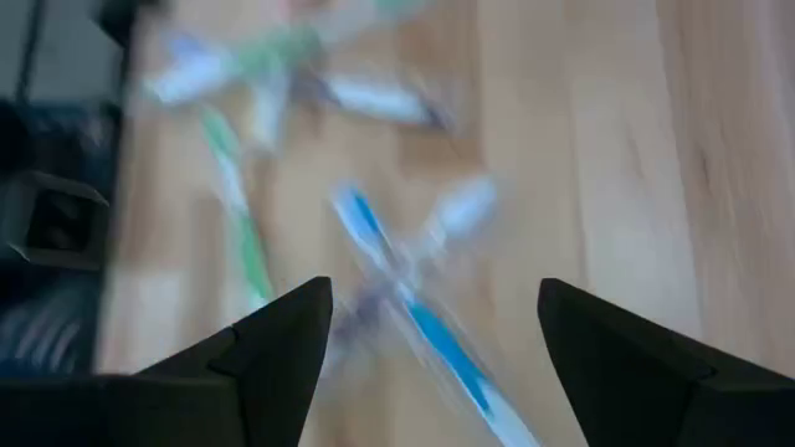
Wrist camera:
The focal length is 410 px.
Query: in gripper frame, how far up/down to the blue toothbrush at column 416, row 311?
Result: down by 5.3 centimetres
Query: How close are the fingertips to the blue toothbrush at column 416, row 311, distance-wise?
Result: 9.1 centimetres
